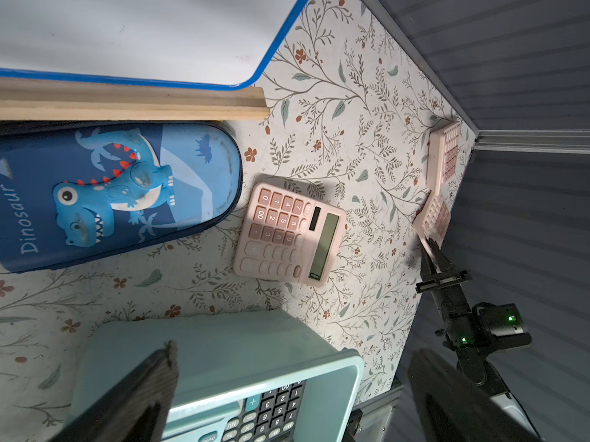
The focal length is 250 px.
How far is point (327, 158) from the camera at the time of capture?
37.8cm

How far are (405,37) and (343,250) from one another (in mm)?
366

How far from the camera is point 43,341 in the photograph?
0.748ft

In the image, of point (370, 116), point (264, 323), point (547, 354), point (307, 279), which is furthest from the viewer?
point (547, 354)

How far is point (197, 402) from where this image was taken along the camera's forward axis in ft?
0.56

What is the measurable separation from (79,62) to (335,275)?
1.364 ft

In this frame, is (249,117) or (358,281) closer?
(249,117)

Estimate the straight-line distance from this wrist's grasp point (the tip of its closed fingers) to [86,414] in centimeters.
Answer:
6.2

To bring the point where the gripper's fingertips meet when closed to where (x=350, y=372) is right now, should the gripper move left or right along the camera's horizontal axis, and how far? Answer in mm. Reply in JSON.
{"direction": "right", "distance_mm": 68}

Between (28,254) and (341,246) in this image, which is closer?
(28,254)

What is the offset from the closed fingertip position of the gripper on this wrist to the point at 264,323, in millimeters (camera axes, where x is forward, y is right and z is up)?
(227, -37, -75)

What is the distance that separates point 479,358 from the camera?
43.8 cm

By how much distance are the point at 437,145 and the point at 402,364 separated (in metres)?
0.62

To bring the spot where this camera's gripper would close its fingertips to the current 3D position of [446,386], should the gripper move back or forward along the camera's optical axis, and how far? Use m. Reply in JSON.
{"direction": "back", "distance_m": 0.019}

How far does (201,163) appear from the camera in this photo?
0.24 m

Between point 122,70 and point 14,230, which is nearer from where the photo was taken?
point 122,70

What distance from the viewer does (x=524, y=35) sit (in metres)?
0.37

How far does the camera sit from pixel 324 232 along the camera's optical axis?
0.37 metres

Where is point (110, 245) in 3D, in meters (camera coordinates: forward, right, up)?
(0.211, -0.160, -0.020)

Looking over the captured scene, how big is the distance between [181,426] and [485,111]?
782mm

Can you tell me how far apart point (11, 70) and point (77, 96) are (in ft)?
0.09

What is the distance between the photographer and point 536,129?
0.61 m

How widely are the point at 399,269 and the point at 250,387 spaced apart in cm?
48.4

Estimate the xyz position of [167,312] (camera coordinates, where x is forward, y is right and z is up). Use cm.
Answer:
(29.2, -15.1, -10.1)

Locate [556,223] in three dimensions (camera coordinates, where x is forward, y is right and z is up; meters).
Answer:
(0.582, 0.598, -0.006)

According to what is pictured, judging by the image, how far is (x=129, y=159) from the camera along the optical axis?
0.20 meters

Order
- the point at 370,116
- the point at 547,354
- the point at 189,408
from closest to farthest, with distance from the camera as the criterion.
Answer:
the point at 189,408 < the point at 370,116 < the point at 547,354
